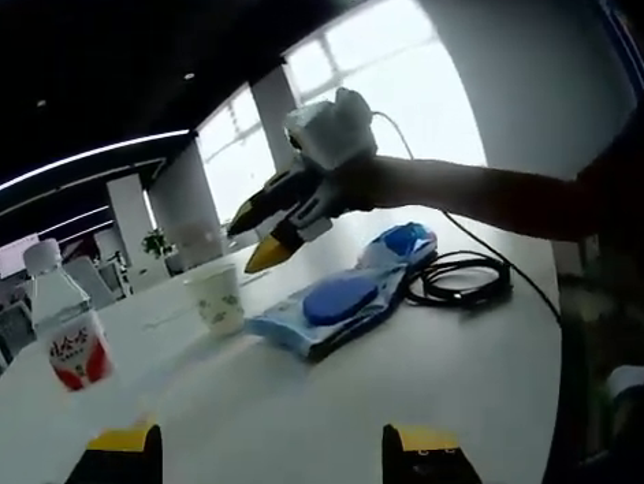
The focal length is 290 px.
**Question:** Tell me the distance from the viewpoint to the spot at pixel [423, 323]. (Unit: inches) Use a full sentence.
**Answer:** The distance from the camera to the spot at pixel [423, 323] is 10.5 in.

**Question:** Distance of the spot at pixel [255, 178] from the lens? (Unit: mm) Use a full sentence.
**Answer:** Along the camera's viewing axis, the spot at pixel [255, 178] is 3962 mm out.

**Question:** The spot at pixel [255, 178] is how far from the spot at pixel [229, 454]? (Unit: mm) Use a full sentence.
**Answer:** A string stretched from the spot at pixel [229, 454] to the spot at pixel [255, 178] would measure 4053 mm.

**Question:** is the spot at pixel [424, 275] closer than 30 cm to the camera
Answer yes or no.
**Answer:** no

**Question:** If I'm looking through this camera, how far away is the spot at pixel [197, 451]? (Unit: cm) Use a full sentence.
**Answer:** The distance between the lens and the spot at pixel [197, 451] is 14.6 cm.

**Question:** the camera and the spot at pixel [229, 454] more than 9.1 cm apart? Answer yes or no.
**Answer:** yes

